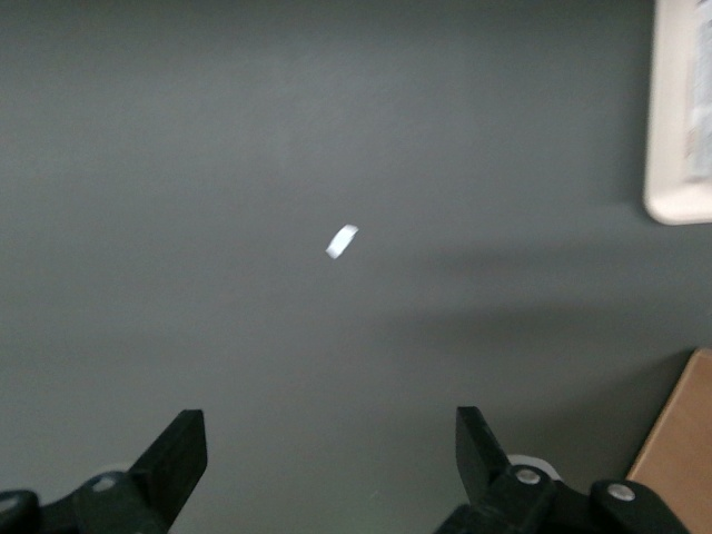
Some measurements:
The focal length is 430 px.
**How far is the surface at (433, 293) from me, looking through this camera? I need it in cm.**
Maybe 52.8 cm.

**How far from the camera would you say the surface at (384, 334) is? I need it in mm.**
I'd estimate 549 mm.

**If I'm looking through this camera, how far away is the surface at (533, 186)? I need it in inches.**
Depth: 19.1 in.

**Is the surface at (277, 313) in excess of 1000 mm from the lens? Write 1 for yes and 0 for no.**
0

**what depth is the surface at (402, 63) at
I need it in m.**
Estimated at 0.471 m.

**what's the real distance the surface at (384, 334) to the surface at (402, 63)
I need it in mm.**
I get 317 mm.

